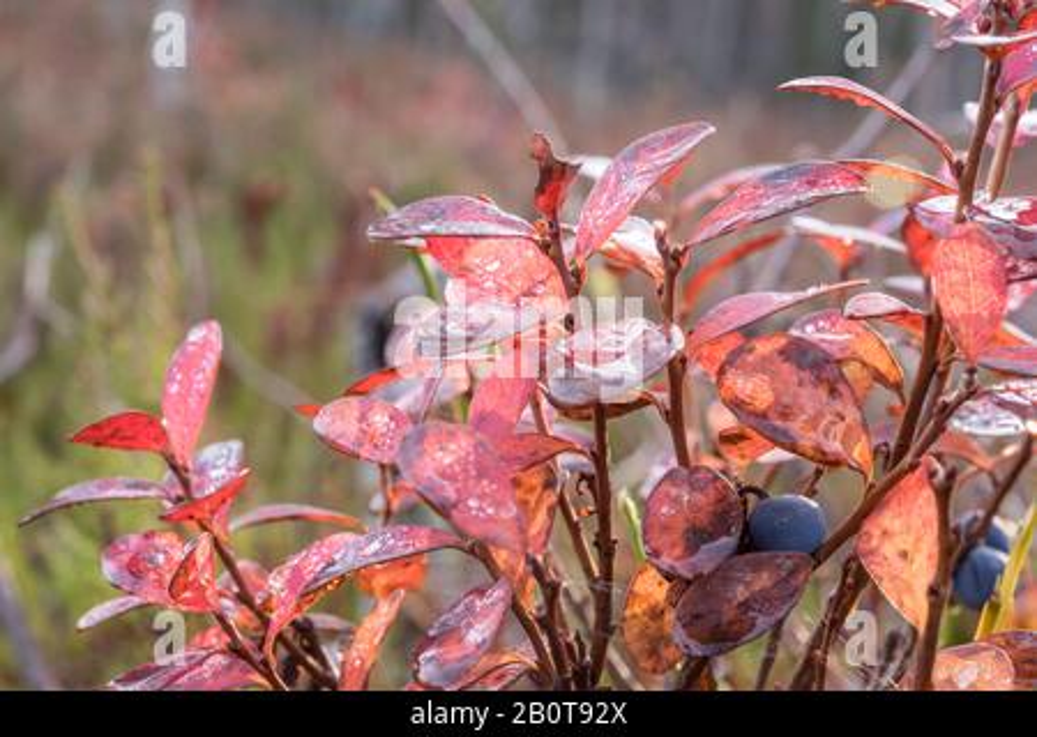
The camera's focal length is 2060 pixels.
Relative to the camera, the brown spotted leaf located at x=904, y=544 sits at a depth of 22.4 centimetres.
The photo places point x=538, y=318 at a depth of 22.0 centimetres.
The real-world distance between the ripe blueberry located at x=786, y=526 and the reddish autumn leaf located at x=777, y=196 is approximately 3.6 centimetres.
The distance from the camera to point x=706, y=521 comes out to 22.8 centimetres.
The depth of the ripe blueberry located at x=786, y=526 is 22.8 centimetres.
